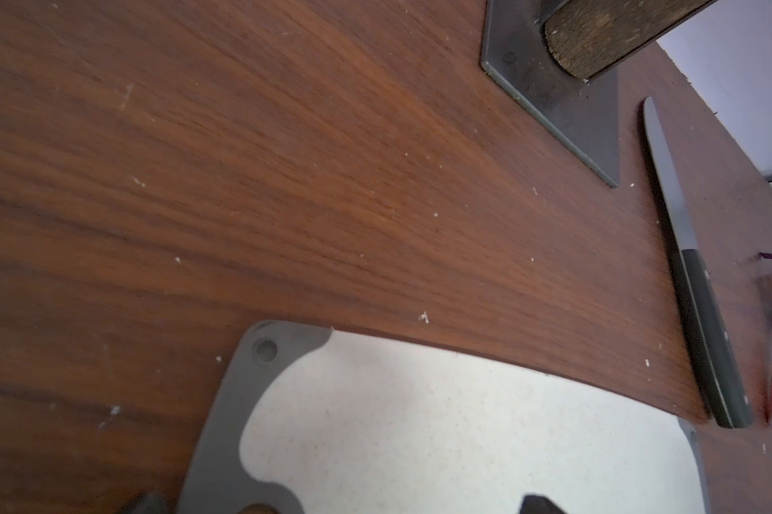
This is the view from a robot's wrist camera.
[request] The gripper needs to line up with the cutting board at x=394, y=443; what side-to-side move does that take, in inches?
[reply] Right by 0.8 in
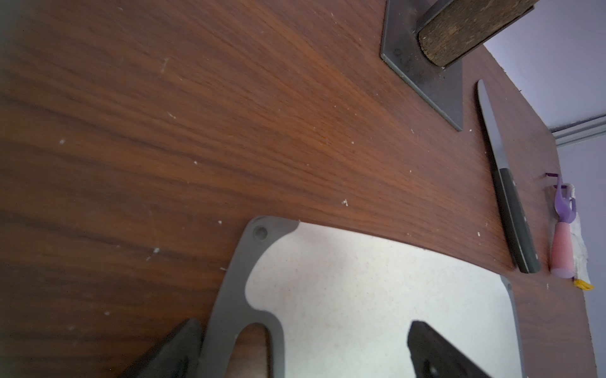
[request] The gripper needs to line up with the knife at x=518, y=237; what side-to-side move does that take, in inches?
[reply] Right by 10.8 in
